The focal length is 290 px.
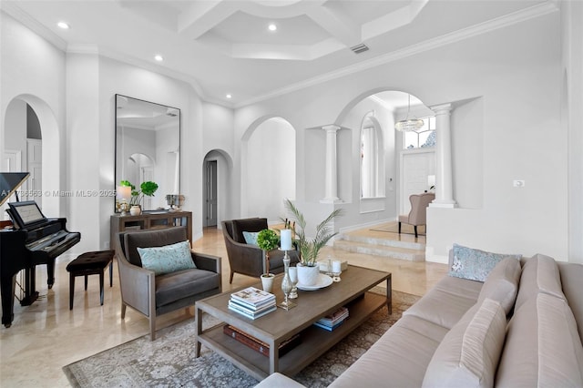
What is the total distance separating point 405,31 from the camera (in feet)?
14.2

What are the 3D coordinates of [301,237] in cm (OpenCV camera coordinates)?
(9, 36, 243)

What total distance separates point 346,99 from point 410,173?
3853mm

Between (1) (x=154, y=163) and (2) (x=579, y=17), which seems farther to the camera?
(1) (x=154, y=163)

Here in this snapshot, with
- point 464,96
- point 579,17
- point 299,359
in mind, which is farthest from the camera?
point 464,96

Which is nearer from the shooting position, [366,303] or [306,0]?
[366,303]

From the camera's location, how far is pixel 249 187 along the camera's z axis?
8.66m

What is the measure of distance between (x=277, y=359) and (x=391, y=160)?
774 centimetres

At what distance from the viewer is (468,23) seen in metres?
4.14

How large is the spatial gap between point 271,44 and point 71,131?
12.2ft

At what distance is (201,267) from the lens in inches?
118

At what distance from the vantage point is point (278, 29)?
469cm

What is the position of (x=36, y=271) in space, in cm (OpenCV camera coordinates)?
(-368, 113, 418)

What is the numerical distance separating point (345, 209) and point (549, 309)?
5342 millimetres

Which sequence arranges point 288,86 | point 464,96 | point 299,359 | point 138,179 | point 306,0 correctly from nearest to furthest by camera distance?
point 299,359, point 306,0, point 464,96, point 138,179, point 288,86

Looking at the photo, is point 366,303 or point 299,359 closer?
point 299,359

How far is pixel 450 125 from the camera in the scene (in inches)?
186

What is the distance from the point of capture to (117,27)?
4.31m

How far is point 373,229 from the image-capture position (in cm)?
675

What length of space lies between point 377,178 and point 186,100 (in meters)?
5.42

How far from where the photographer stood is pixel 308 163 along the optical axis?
21.8 feet

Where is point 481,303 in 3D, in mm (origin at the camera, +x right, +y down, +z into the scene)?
(889, 514, 1354)

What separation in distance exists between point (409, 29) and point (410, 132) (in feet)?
15.5
